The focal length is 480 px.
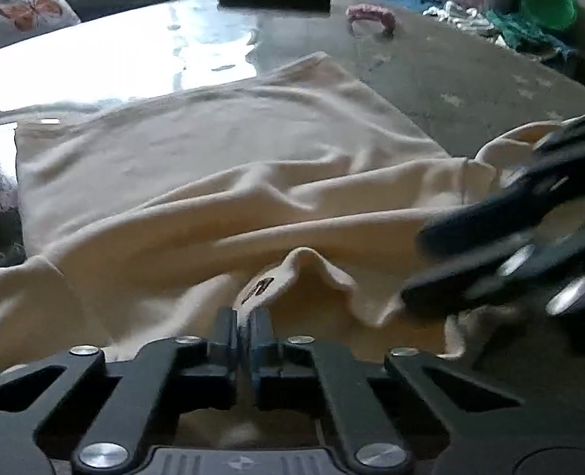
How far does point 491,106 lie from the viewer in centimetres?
40.9

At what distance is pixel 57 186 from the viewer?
0.942 feet

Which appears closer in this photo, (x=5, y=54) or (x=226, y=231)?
(x=226, y=231)

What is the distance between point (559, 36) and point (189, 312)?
6.446 ft

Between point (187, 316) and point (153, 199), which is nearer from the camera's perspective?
point (187, 316)

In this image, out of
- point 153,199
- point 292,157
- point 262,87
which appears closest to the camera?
point 153,199

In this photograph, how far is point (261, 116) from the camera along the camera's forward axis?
35.3 centimetres

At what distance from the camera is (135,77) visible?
42.0 centimetres

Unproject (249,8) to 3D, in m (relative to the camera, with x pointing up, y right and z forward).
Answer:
(0.313, -0.055, 0.599)

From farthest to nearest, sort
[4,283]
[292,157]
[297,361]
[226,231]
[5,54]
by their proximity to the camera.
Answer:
[5,54] → [292,157] → [226,231] → [4,283] → [297,361]

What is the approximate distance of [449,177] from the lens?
0.287 m

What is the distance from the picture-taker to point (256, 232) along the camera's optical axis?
0.766 feet

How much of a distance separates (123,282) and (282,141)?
0.163 meters

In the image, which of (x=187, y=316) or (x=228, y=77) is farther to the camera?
(x=228, y=77)

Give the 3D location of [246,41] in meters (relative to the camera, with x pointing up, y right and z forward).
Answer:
(0.217, -0.048, 0.497)

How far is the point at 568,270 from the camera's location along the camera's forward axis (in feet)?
0.389

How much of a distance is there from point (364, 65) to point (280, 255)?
0.305m

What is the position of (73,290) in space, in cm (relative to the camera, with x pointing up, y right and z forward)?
(-2.5, -9.8, 19.9)

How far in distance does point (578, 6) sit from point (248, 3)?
167.1 cm

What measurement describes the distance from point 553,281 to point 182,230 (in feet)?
0.560

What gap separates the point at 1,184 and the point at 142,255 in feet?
0.529

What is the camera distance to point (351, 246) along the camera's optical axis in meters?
0.229

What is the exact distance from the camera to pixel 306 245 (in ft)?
0.757
